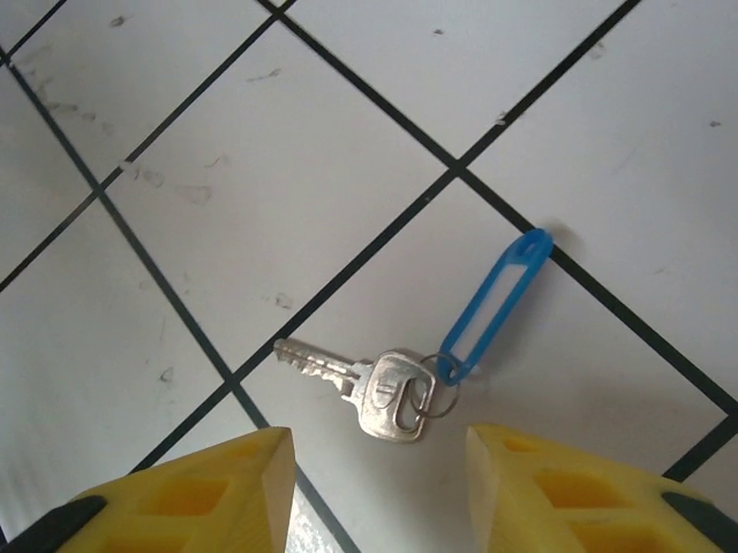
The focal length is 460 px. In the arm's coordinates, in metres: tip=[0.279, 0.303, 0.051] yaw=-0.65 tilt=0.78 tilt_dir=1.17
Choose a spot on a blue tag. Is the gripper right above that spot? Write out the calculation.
Blue tag: pixel (496, 302)
Where the gripper would land: (411, 438)
Gap right in the picture ≈ 0.027 m
Gap up in the picture ≈ 0.038 m
Picture right, in the arm's axes = (cos(yaw), sin(yaw)) = (cos(-0.65), sin(-0.65)) = (0.796, -0.605)
Picture up, in the arm's axes = (-sin(yaw), cos(yaw)) = (0.605, 0.796)
Move = gap right × picture right + gap up × picture up = 0.027 × (0.796, -0.605) + 0.038 × (0.605, 0.796) = (0.044, 0.014) m
Goal = tip + move = (0.279, 0.303) + (0.044, 0.014) = (0.323, 0.317) m
Length of the move = √(0.044² + 0.014²) = 0.046 m
Lined up (within 0.02 m)? 0.046 ≥ 0.02, so no
